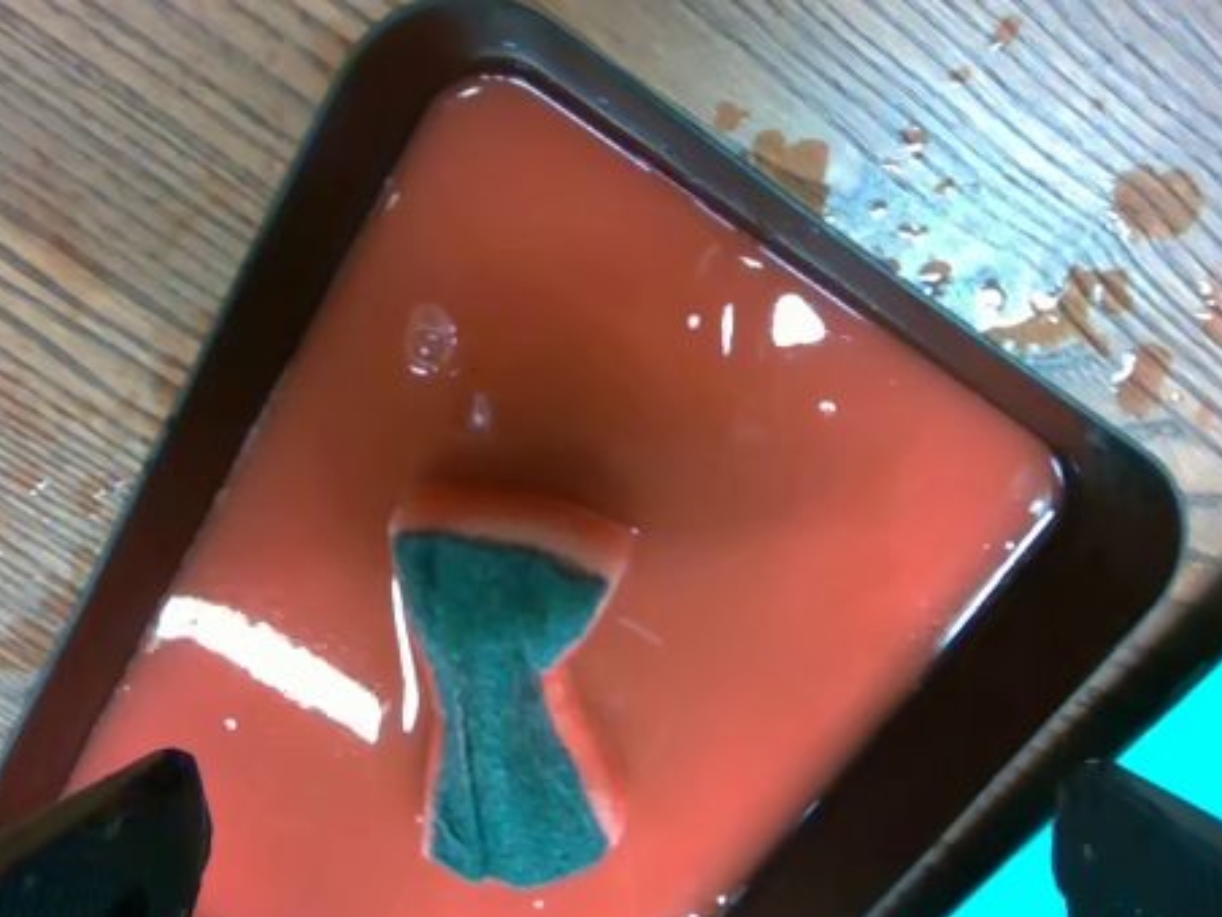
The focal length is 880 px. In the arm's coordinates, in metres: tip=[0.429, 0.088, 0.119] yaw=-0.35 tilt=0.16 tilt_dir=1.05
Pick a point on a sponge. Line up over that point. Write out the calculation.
Sponge: pixel (506, 555)
Going straight down, the gripper lands at: (616, 485)
Error right in the picture ~ -0.023 m
Error up in the picture ~ -0.010 m
Picture right, in the arm's axes = (cos(yaw), sin(yaw)) = (cos(-0.35), sin(-0.35)) = (0.939, -0.343)
Picture up, in the arm's axes = (-sin(yaw), cos(yaw)) = (0.343, 0.939)
Move = error right * picture right + error up * picture up = -0.023 * (0.939, -0.343) + (-0.010) * (0.343, 0.939) = (-0.025, -0.002) m
Goal = tip + move = (0.429, 0.088) + (-0.025, -0.002) = (0.404, 0.086) m
Distance to move = sqrt((-0.025)**2 + (-0.002)**2) = 0.025 m
Lined up to begin with (within 0.02 m)? 0.025 >= 0.02, so no
